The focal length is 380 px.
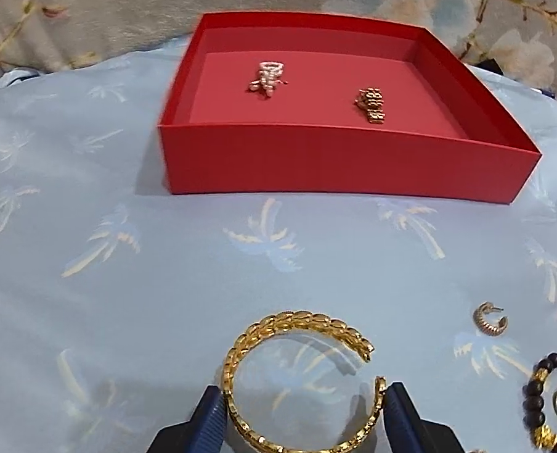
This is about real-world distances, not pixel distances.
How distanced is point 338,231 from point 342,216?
13 millimetres

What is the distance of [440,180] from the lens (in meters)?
0.226

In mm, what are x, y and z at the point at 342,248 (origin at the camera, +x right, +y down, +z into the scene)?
(33, 11, 194)

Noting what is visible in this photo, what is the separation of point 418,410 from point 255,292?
0.284 ft

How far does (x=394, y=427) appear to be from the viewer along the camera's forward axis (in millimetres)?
94

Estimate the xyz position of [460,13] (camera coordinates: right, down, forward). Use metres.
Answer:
(0.237, -0.304, 0.417)

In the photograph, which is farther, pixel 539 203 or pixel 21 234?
pixel 539 203

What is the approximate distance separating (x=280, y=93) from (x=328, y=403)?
0.874 feet

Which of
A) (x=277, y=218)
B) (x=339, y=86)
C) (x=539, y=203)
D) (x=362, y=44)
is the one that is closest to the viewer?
(x=277, y=218)

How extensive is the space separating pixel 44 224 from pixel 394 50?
0.385m

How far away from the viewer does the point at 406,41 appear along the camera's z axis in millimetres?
380

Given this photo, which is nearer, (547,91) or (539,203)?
(539,203)

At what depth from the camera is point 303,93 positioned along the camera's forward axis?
1.059ft

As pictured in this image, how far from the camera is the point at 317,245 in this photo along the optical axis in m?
0.195

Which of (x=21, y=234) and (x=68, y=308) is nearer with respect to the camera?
(x=68, y=308)

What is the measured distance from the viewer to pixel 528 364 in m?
0.142

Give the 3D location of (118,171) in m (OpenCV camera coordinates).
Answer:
(-0.107, -0.040, 0.239)

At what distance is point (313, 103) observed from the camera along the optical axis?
312 millimetres

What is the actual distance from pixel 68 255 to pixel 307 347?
133mm

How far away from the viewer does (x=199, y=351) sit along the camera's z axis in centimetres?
14.2

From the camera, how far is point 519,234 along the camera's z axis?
0.222 m

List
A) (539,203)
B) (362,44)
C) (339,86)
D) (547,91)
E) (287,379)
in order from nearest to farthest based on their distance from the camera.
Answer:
(287,379) → (539,203) → (339,86) → (362,44) → (547,91)

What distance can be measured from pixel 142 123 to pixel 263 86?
0.354ft
